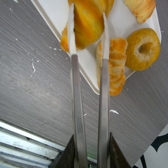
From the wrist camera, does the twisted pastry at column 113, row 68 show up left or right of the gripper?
right
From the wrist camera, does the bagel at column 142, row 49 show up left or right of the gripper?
right
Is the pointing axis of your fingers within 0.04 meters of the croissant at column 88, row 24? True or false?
false
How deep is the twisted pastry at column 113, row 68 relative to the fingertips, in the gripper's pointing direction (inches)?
4.6
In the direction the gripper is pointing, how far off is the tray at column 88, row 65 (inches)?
5.7
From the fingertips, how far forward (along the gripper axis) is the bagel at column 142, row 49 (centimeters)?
18.8
